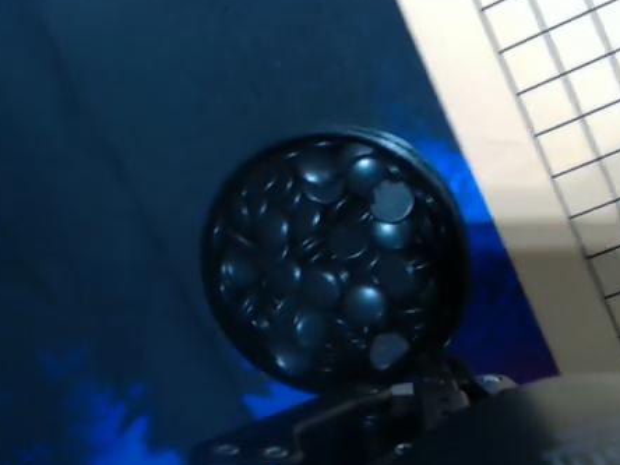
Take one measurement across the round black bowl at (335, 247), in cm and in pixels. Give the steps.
True size ≈ 12.7 cm
Edge pixels: (203, 276), (466, 243)
Size in the image = √((466 − 203)² + (276 − 243)²) = 265 px
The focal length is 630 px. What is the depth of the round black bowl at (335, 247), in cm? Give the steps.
Distance = focal length × true size / size in the image = 630 × 12.7 / 265 = 30.2 cm
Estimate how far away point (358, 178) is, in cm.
29.5
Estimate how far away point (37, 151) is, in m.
0.364
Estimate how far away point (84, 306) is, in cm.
37.6
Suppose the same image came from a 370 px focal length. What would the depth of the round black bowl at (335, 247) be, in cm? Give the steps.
Distance = focal length × true size / size in the image = 370 × 12.7 / 265 = 17.7 cm
